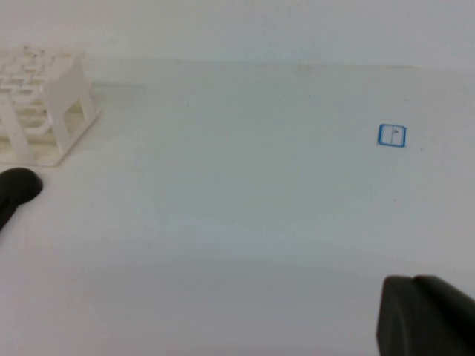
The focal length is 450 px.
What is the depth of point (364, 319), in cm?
29.6
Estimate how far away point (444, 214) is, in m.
0.370
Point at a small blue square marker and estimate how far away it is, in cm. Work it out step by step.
Location: (390, 134)
Edge pixels: (378, 134), (405, 136)
Apparent size = sqrt((405 - 378)^2 + (136 - 134)^2) = 27 px
Real size: about 2.6 cm
Distance from the camera = focal length * real size / apparent size = 450 * 2.6 / 27 = 43.3 cm
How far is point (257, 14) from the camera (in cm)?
55.5
